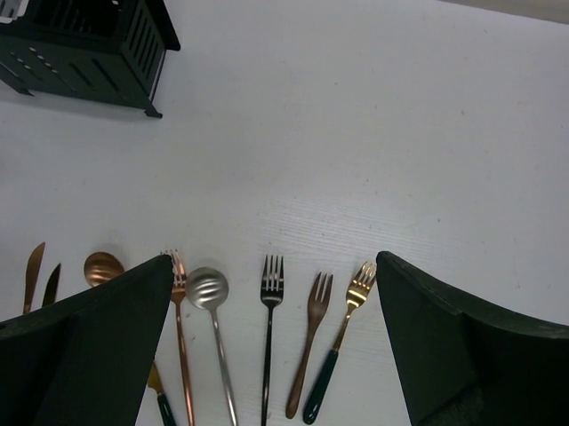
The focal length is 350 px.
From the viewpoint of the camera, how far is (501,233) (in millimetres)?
436

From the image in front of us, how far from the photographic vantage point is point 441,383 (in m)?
0.087

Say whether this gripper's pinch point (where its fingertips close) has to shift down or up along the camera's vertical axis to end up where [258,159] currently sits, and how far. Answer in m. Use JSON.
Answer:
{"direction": "up", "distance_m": 0.090}

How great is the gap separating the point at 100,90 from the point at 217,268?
24.6 cm

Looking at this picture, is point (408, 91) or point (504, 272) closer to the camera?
point (504, 272)

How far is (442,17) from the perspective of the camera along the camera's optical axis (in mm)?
495

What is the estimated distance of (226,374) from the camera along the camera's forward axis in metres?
0.390

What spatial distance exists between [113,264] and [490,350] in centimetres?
39.9

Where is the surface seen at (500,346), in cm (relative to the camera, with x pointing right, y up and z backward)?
(3.8, -2.3, -6.2)

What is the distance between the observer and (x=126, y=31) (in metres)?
0.330

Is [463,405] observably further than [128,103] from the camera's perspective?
No

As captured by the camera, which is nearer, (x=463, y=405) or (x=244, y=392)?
(x=463, y=405)

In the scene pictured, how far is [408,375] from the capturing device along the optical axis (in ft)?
0.364

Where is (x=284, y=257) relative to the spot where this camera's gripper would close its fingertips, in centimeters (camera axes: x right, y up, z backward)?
(0.3, -3.1, -27.1)

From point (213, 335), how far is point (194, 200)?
0.528 feet

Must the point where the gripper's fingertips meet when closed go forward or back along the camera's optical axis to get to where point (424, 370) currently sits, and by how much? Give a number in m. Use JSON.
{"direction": "back", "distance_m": 0.051}

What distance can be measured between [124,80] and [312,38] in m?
0.256

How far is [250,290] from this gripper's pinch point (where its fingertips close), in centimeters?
27.3

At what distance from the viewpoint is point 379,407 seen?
0.392 m

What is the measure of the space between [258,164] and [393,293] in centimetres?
33.7

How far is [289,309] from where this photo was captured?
0.409 meters

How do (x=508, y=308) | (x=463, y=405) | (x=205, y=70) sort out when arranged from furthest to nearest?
(x=205, y=70), (x=508, y=308), (x=463, y=405)

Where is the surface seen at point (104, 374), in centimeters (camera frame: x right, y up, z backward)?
(-4.9, -4.3, -9.3)

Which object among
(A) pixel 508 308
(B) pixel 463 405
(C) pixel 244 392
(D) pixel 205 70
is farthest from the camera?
(D) pixel 205 70

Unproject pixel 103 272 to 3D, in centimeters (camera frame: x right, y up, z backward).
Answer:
(-20.3, -6.4, -38.8)

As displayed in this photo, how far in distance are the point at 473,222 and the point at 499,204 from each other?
4.3 centimetres

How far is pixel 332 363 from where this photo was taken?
15.50 inches
